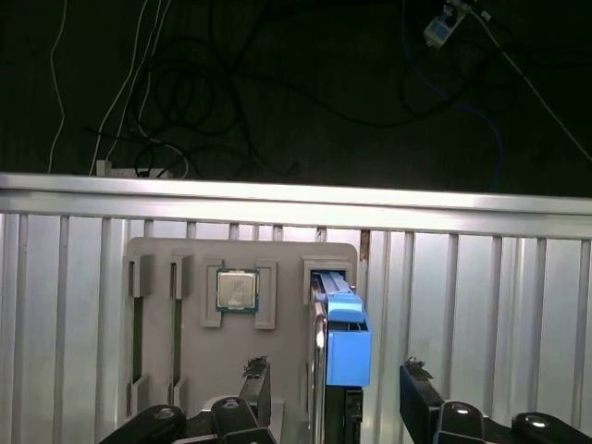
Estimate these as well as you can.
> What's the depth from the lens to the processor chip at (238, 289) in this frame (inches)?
12.4in
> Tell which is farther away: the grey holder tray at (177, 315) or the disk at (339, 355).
the grey holder tray
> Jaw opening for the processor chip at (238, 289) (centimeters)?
3.5cm
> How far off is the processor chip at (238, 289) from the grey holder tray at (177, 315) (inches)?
2.4in
